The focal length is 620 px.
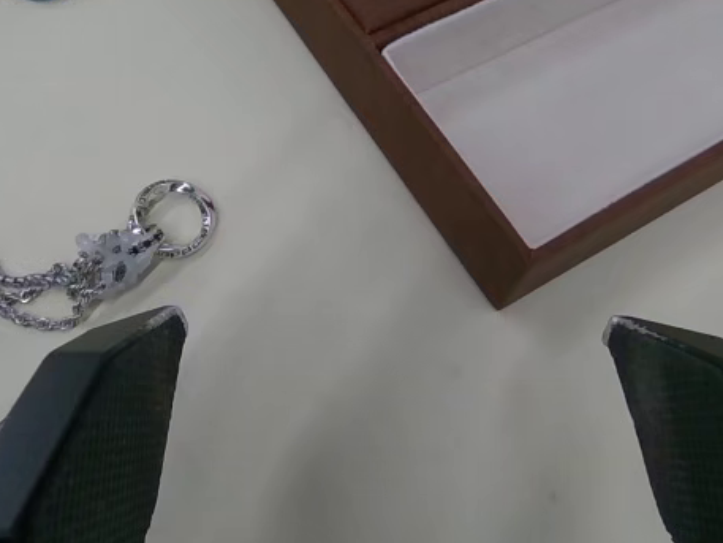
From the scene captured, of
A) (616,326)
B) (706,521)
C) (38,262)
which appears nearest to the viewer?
(706,521)

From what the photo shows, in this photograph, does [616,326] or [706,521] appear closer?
[706,521]

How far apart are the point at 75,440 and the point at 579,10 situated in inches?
6.93

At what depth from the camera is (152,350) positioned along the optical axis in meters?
0.085

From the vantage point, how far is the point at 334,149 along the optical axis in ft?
0.536

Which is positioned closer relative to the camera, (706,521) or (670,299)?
(706,521)

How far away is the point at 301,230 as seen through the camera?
0.501ft

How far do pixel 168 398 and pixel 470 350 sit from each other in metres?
0.073

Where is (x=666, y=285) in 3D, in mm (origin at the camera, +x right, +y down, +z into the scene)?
(74, 4, 150)

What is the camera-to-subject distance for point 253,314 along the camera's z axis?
14.3 centimetres

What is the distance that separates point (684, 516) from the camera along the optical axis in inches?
3.25

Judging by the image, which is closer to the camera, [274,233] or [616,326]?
[616,326]

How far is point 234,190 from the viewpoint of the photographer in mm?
156

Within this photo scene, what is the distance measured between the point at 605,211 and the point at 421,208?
0.045 m

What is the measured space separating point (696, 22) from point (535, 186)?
8.0cm

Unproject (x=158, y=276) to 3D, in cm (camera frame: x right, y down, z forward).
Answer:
(-4.8, 0.1, 14.6)

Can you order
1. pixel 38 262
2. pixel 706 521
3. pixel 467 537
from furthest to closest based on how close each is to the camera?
pixel 38 262 > pixel 467 537 > pixel 706 521

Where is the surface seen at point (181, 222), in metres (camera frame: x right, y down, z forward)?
(-0.045, -0.012, 0.152)

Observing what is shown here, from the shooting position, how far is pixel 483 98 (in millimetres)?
171

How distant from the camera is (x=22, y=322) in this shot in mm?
140

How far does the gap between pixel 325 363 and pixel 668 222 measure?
9.4cm

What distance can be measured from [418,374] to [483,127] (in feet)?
0.232

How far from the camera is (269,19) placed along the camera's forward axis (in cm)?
18.1
